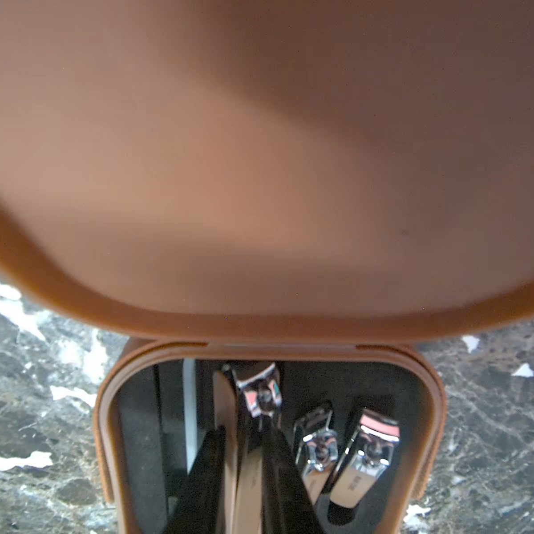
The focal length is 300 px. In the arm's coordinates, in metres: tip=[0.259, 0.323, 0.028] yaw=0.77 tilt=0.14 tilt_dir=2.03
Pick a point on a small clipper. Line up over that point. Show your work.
Small clipper: at (366, 460)
Spot straight below the gripper: (243, 445)
Gap right in the picture ~ 0.040 m
Gap up in the picture ~ -0.005 m
Picture right, in the arm's axes = (cos(yaw), sin(yaw)) = (cos(0.77), sin(0.77)) = (0.718, 0.696)
Picture up, in the arm's axes = (-sin(yaw), cos(yaw)) = (-0.696, 0.718)
Move = gap right * picture right + gap up * picture up = 0.040 * (0.718, 0.696) + (-0.005) * (-0.696, 0.718) = (0.032, 0.024) m
New position = tip + move = (0.259, 0.323) + (0.032, 0.024) = (0.291, 0.347) m
Distance to move = sqrt(0.032**2 + 0.024**2) = 0.040 m
Lined up to begin with (within 0.02 m)? 0.040 >= 0.02, so no
